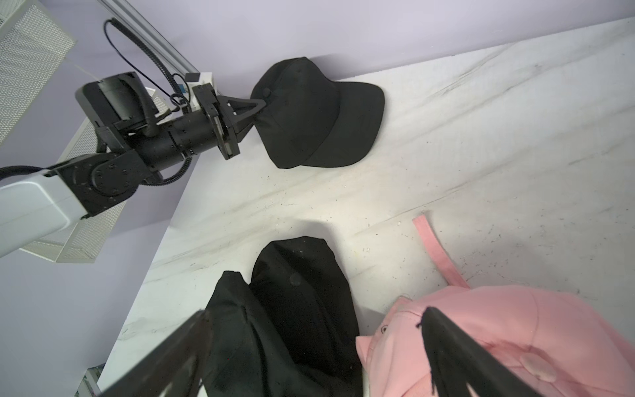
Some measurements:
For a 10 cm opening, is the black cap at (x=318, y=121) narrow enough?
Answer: no
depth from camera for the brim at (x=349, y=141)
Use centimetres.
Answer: 39.4 cm
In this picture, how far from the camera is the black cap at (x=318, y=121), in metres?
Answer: 0.399 m
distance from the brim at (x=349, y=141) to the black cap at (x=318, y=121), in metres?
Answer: 0.064 m
